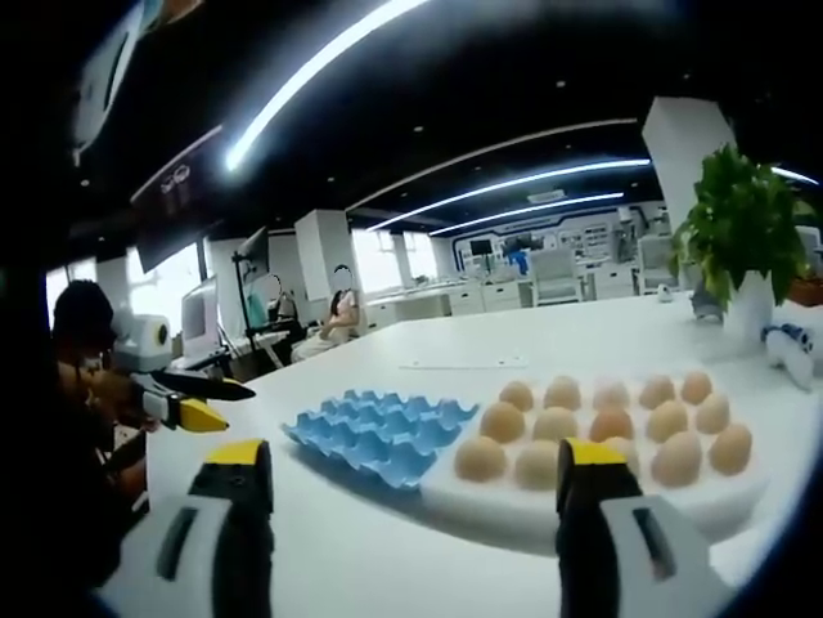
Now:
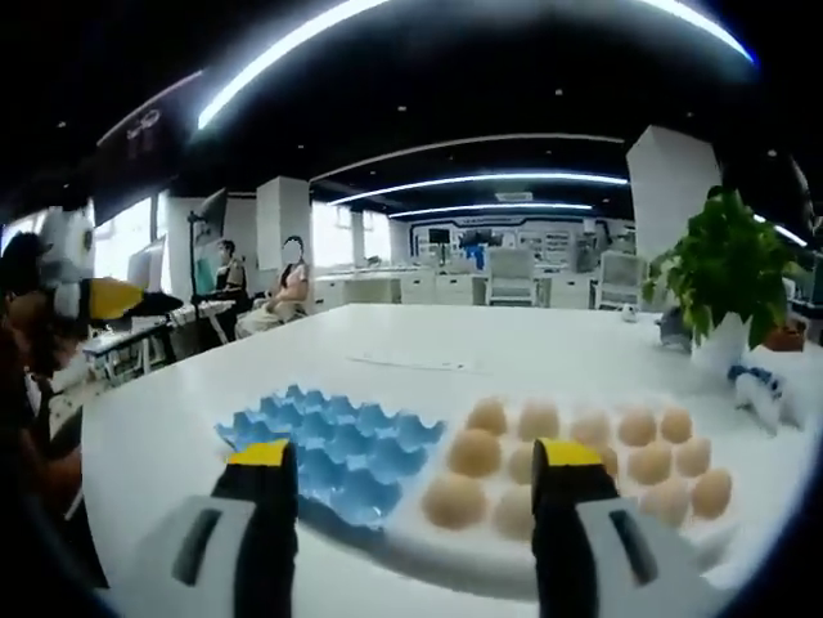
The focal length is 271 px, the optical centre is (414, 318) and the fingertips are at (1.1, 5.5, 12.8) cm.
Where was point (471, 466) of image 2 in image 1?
[497, 432]
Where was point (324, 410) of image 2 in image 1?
[377, 405]
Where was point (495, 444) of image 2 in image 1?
[521, 416]
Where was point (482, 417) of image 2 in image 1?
[509, 394]
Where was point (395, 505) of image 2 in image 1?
[430, 468]
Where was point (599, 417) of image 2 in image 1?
[618, 387]
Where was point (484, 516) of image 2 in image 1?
[507, 470]
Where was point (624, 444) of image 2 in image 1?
[641, 409]
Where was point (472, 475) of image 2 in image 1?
[498, 441]
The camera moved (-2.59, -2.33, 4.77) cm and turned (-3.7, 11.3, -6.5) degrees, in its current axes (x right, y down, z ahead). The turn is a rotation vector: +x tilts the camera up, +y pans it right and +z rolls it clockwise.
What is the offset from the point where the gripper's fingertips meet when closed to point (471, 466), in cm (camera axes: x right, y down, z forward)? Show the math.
Same point in image 1: (497, 432)
Lens distortion: too large to triangulate
Depth by eye ≈ 18.5 cm
Right of the camera ≈ 4.4 cm
Down from the camera ≈ 11.5 cm
Offset = (right, down, depth) - fingertips = (4.4, 11.5, 18.5) - (1.1, 5.5, 12.8) = (3.3, 6.0, 5.7) cm
Would the fingertips close on that exact spot? no
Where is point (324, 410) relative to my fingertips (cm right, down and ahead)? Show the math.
Same point in image 1: (377, 405)
Lens distortion: too large to triangulate
Depth by eye ≈ 31.1 cm
Right of the camera ≈ -11.3 cm
Down from the camera ≈ 11.4 cm
Offset = (right, down, depth) - fingertips = (-11.3, 11.4, 31.1) - (1.1, 5.5, 12.8) = (-12.4, 5.9, 18.3) cm
Would the fingertips close on that exact spot? no
